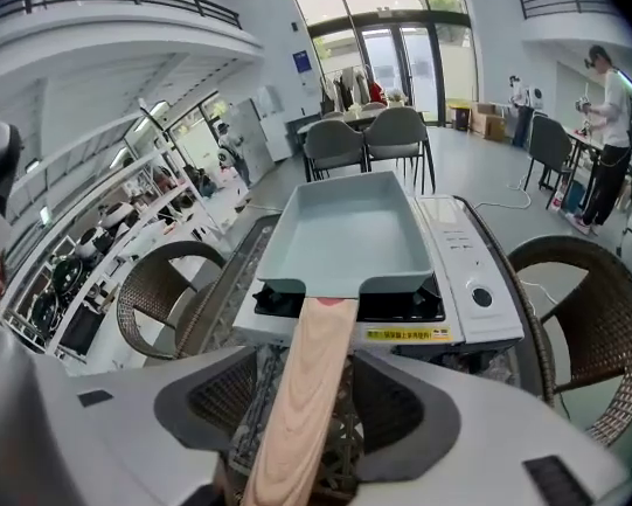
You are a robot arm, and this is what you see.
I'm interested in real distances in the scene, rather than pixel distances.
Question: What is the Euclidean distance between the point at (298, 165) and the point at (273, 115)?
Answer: 1.46 metres.

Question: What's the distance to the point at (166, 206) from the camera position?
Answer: 1.72 metres.

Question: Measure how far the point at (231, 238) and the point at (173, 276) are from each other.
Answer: 1.30 metres.

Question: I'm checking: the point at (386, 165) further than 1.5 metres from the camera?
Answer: Yes.

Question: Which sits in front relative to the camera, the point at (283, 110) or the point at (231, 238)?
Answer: The point at (231, 238).

